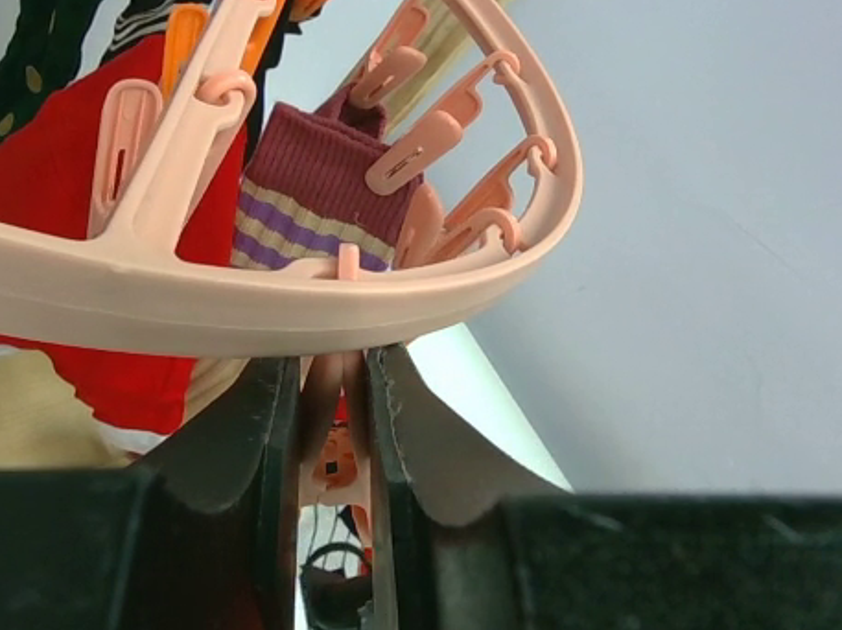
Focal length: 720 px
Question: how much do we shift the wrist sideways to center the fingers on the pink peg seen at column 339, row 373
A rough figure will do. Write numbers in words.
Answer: One millimetre right

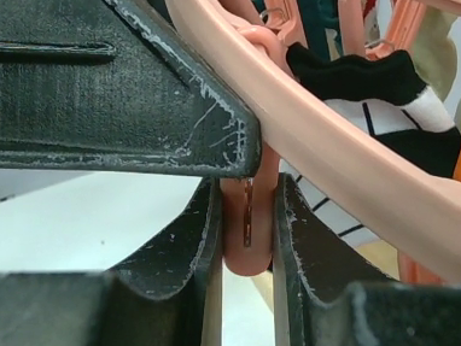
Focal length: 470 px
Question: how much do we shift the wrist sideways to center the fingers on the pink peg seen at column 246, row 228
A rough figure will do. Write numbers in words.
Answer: One millimetre left

